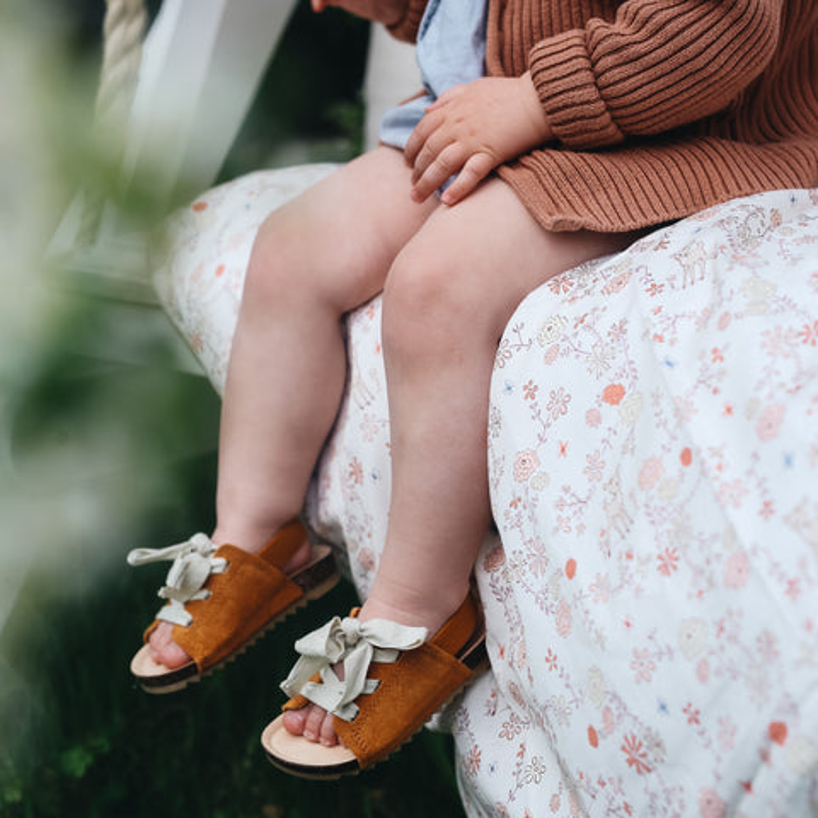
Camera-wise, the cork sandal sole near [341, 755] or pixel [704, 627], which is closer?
pixel [704, 627]
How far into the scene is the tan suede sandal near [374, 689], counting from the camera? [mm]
717 millimeters
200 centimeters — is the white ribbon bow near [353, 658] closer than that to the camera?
yes
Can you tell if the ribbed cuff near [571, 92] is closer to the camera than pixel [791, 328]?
no
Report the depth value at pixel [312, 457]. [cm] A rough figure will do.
85 centimeters
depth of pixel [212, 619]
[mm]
801 millimeters
